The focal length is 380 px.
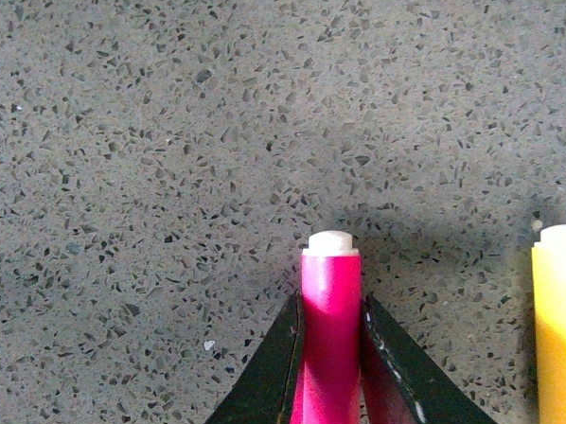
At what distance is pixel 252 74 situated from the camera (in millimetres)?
106

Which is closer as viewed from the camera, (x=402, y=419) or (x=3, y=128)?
(x=402, y=419)

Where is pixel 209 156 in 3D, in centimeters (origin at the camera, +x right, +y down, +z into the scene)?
(-2.0, -1.5, 10.4)

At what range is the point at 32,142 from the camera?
0.342 feet

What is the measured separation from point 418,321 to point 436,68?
0.071m

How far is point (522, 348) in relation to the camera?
102 millimetres

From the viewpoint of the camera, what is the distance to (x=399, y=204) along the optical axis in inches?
4.11

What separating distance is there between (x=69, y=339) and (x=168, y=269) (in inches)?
1.30

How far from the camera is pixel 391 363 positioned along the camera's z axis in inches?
2.76

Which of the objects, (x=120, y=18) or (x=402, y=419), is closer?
(x=402, y=419)

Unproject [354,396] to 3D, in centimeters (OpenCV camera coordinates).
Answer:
(1.7, 4.4, 8.8)

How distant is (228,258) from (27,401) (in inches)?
2.61

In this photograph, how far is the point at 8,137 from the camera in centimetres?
10.4

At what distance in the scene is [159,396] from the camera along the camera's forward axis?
10.0cm

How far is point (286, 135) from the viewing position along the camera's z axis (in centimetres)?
10.5

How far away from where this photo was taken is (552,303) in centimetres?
9.5

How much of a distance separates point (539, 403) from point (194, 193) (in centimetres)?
11.1

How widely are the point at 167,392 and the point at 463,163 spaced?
103mm

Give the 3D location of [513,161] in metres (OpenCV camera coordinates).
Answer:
(0.065, -0.014, 0.105)

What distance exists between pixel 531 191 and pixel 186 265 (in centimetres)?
9.8
